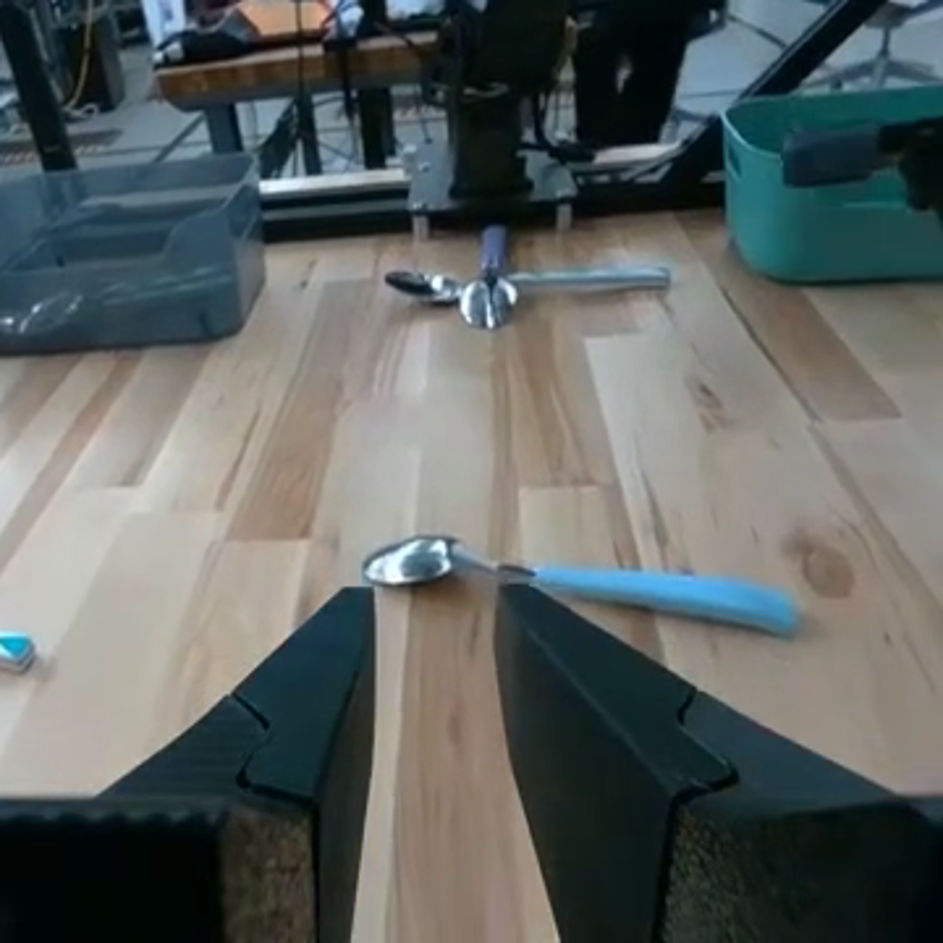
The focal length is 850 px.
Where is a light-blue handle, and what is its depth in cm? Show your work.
Pixel: (708, 598)
Opposite edges: (547, 566), (801, 616)
Apparent size = √((801 − 547)² + (616 − 566)²) = 259 px
Real size ≈ 8.8 cm
Depth = focal length × real size / apparent size = 850 × 8.8 / 259 = 28.9 cm
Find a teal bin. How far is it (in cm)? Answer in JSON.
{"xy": [823, 234], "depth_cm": 48.1}
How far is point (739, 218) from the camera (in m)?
0.523
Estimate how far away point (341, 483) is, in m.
0.395
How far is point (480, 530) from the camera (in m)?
0.356
